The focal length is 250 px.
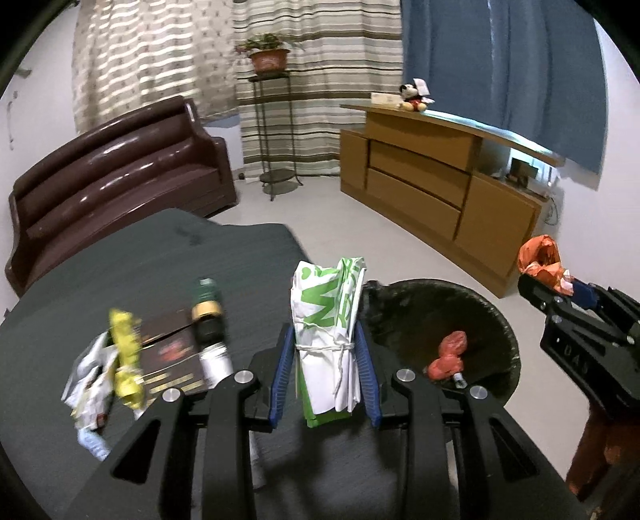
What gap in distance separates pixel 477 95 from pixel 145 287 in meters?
1.628

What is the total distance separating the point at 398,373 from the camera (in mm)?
77

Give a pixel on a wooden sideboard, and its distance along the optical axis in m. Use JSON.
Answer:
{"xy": [440, 192], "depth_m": 0.991}

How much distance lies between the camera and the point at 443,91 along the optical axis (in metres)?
1.080

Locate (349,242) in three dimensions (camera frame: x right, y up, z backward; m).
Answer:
(0.130, 0.143, -1.283)

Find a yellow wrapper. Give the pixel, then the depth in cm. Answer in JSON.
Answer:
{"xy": [124, 348], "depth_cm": 14.8}

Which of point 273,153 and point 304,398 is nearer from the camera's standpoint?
point 304,398

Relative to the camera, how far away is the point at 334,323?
112mm

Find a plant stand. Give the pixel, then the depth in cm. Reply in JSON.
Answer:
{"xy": [272, 120], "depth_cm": 163.1}

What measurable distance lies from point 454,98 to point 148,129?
2.164 m

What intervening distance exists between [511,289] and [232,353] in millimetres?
1253

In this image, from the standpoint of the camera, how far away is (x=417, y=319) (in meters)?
0.363

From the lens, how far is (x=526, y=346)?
27.68 inches

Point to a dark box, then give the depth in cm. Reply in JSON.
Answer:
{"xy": [168, 352], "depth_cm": 15.0}

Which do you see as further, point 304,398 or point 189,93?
point 189,93

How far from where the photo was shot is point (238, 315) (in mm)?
202

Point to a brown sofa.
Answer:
(112, 176)

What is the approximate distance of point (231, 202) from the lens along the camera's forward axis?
162.9 centimetres

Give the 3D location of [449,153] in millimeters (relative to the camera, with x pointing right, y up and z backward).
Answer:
(512, 473, -830)

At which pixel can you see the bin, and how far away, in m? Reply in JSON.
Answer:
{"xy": [492, 320], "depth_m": 0.297}

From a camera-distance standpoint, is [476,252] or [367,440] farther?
[476,252]

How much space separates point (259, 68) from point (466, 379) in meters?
1.785

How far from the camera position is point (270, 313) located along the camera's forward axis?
0.670 feet
